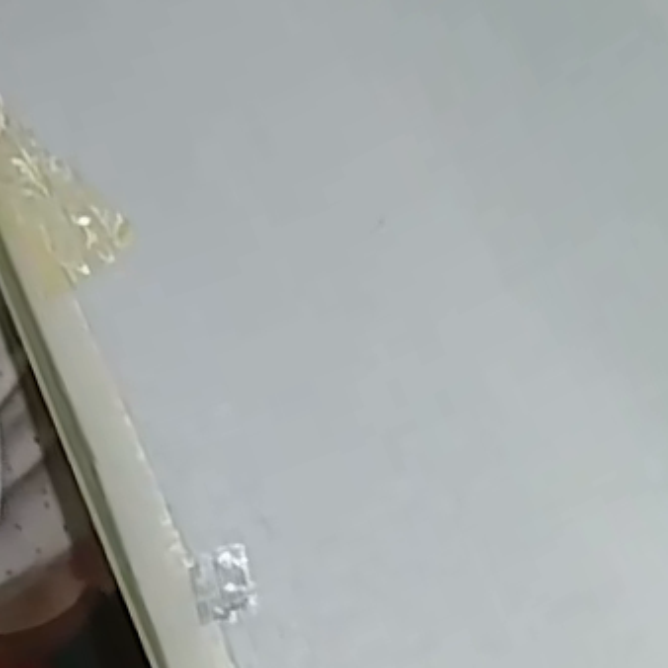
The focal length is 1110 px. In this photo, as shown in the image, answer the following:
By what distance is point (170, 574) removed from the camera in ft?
1.09

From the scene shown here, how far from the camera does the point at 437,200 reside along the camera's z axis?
67.6 centimetres

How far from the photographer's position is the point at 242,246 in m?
0.74

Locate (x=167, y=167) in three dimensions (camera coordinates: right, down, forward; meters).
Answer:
(-0.103, -0.103, 0.723)

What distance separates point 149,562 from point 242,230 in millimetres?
412

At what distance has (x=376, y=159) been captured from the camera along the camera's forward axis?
67.8cm

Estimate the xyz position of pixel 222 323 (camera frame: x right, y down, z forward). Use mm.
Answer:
(-75, -6, 783)

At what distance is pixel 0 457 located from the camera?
58.5 centimetres

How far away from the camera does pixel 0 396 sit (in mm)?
575

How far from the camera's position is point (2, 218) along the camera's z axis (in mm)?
442

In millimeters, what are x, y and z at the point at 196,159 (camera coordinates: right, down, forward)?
(-82, -105, 699)

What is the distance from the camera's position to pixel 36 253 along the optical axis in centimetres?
41.7

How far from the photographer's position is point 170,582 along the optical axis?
33.2 cm
